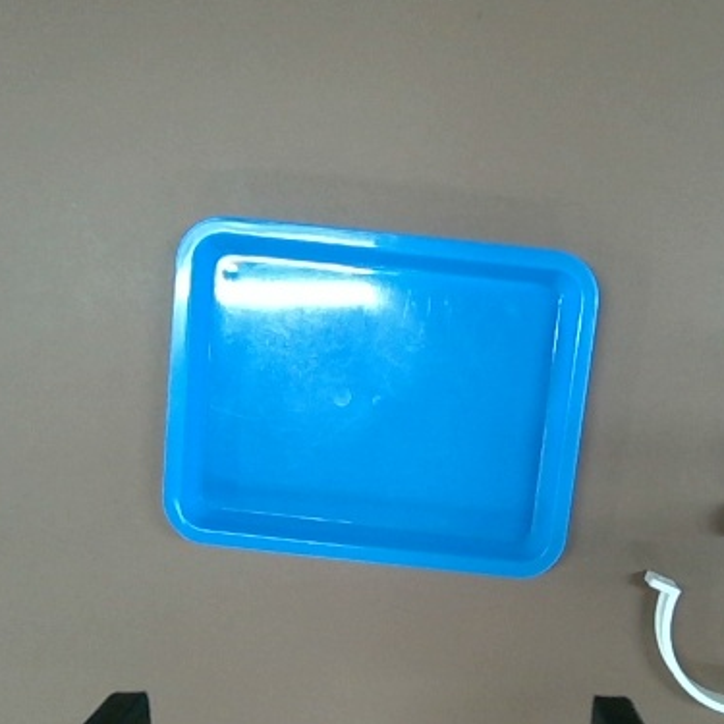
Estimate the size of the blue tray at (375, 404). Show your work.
Physical span ≈ 33.3 cm
Edges: (170, 376), (581, 418)
Apparent span = √((581 - 170)² + (418 - 376)²) = 413 px
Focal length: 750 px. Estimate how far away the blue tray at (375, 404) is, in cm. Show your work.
Distance = focal length × physical span / apparent span = 750 × 33.3 / 413 = 60.5 cm
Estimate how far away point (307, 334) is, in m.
0.621
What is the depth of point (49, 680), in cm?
67.1
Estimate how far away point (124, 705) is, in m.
0.143
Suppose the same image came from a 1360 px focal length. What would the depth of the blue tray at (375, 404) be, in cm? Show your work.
Distance = focal length × physical span / apparent span = 1360 × 33.3 / 413 = 109.7 cm
